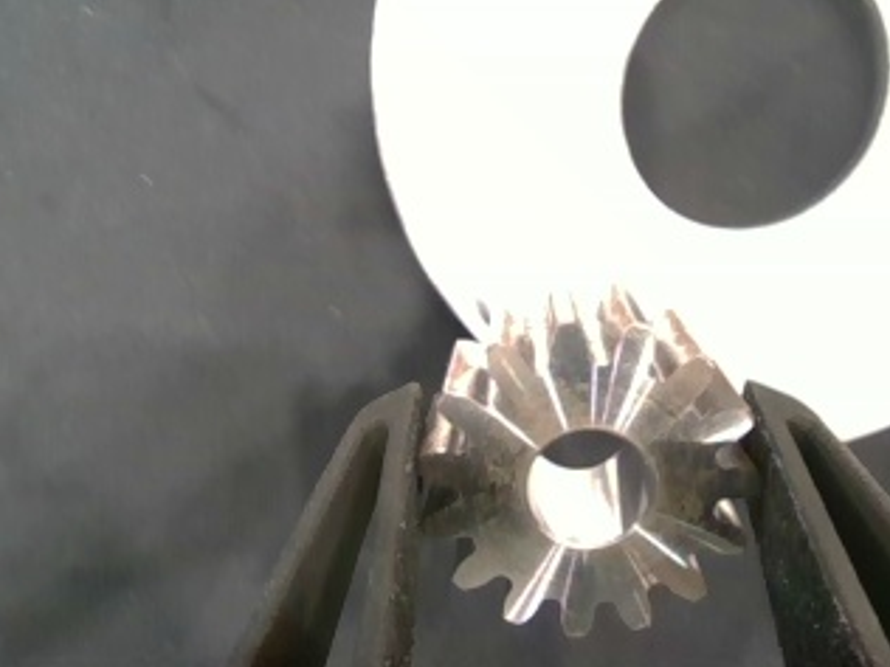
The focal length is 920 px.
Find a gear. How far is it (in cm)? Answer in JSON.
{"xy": [587, 471], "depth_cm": 11.7}
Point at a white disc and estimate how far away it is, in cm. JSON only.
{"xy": [857, 302], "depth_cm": 17.4}
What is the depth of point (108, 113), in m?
0.177
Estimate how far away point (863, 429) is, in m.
0.182
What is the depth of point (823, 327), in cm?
17.6
